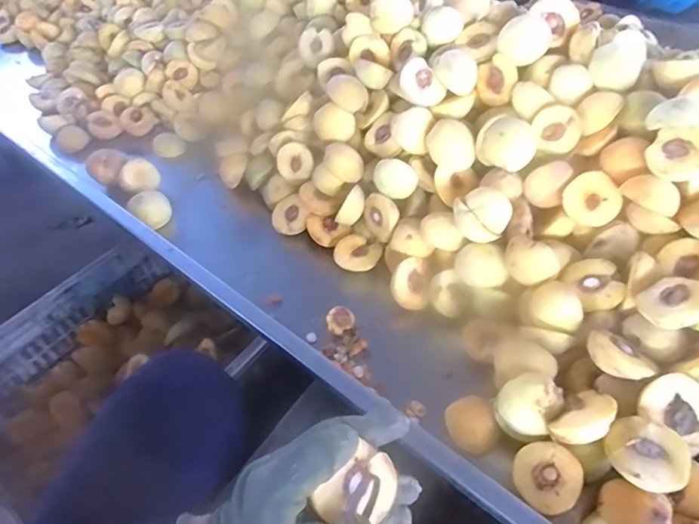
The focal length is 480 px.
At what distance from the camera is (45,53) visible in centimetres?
111.0

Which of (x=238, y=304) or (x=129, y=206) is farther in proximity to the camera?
(x=129, y=206)

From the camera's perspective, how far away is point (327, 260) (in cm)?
67.7

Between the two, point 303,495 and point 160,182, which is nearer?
point 303,495

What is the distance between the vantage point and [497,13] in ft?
2.200

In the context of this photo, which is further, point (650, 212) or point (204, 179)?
point (204, 179)

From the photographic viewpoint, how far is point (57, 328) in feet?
2.705

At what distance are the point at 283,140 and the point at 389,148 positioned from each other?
6.59 inches

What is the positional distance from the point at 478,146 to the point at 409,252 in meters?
0.156

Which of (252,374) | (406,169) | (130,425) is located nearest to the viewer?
(130,425)

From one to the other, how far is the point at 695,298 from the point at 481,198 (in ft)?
0.749

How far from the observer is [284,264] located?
67.4 cm

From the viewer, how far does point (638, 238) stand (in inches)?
20.69

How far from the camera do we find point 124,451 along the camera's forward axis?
502 mm

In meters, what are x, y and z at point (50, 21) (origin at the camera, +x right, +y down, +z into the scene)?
(-0.722, -0.581, 1.153)

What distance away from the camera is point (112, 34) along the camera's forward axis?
3.193ft

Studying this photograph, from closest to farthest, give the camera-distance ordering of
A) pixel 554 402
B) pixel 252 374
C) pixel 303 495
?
pixel 303 495 < pixel 554 402 < pixel 252 374

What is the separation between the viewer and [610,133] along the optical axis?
558 mm

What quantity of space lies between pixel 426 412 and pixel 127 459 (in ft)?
1.052

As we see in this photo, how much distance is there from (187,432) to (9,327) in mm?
415

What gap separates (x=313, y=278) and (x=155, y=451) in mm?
278

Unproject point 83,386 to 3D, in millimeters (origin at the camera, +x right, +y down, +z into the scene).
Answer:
(-450, 210, 806)

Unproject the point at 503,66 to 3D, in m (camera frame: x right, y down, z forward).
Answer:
(0.199, -0.253, 0.619)
